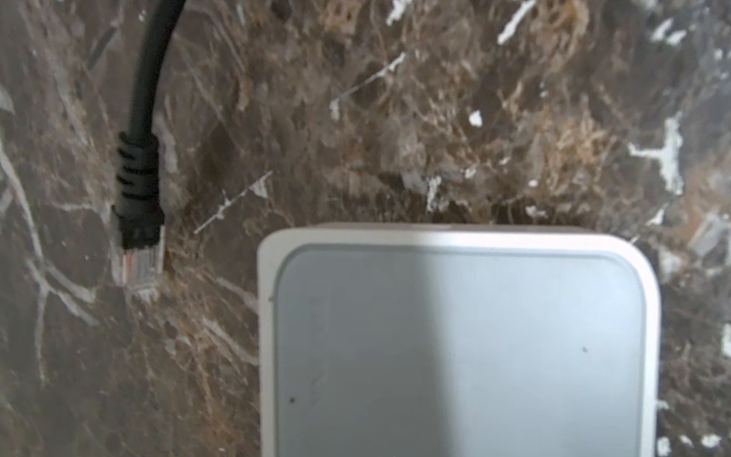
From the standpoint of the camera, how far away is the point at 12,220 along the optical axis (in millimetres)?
183

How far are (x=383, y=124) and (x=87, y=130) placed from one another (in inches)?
3.91

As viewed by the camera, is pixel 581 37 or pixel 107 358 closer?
pixel 581 37

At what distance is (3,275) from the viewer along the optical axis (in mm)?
193

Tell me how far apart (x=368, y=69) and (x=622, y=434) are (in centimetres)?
8.9

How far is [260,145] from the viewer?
128 mm

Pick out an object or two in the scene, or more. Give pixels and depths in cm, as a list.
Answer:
- Ethernet connector (137, 260): 15.5 cm
- switch (460, 371): 7.0 cm

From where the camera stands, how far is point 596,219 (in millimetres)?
92

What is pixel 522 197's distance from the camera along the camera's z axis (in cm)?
9.8

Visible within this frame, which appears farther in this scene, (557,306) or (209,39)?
(209,39)

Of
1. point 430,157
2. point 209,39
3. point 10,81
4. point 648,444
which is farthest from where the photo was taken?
point 10,81

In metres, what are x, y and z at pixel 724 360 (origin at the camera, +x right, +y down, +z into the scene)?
(0.080, 0.028, 0.085)

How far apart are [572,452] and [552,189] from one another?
2.04 inches

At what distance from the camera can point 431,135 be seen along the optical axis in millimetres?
105

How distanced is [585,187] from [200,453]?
15.4cm

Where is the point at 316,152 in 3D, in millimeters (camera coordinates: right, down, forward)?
(-12, -18, 120)

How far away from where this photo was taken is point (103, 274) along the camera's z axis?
168 mm

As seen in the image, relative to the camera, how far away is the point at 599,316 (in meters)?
0.064
